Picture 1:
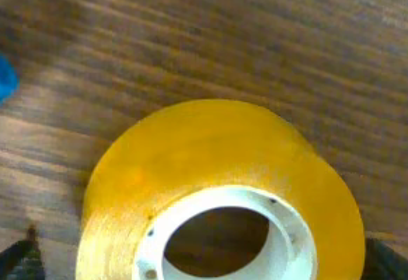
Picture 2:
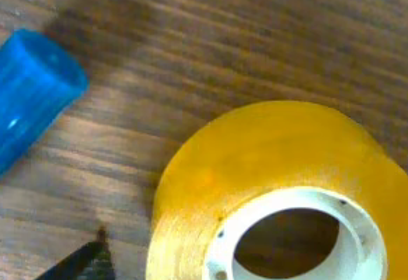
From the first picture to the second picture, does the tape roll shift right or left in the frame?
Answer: right
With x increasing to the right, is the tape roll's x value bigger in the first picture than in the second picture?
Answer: no
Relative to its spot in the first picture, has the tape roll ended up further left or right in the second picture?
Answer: right
